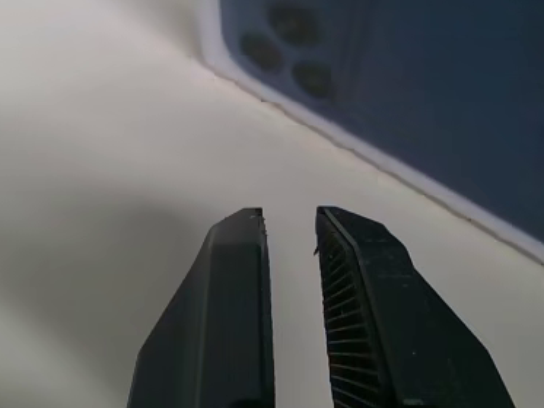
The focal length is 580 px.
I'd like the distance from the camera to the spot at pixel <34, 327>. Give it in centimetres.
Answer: 13.2 cm.
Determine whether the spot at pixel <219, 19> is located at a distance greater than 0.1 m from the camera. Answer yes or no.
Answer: Yes.
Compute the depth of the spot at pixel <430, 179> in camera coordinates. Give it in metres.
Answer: Roughly 0.161 m.
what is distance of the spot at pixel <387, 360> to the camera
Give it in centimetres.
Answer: Somewhere near 6.4 cm.
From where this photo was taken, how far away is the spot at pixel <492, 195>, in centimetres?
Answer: 15.2 cm or so.
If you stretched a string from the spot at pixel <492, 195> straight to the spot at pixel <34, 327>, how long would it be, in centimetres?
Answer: Approximately 11.8 cm.
